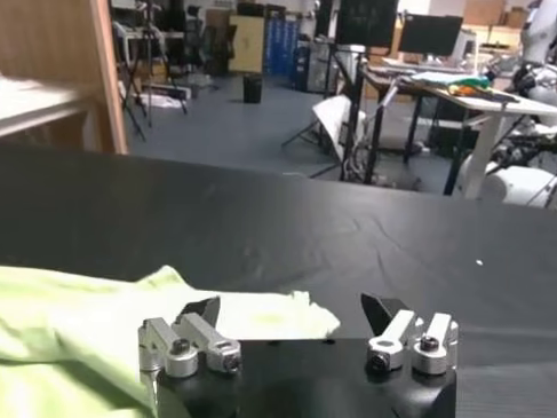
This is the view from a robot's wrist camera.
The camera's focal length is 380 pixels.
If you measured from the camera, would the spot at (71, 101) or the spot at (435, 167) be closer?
In this photo, of the spot at (71, 101) and the spot at (435, 167), the one closer to the camera is the spot at (71, 101).
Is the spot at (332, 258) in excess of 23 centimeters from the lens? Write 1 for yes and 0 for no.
1
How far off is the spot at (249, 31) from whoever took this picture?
The distance between the camera and the spot at (249, 31) comes out to 716.3 centimeters.
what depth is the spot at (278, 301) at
The distance between the lens and the spot at (278, 301) is 30.3 centimeters.
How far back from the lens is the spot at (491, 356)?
The estimated depth of the spot at (491, 356) from the camera is 27.8 centimeters.
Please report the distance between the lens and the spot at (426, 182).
The spot at (426, 182) is at a depth of 283.7 centimeters.
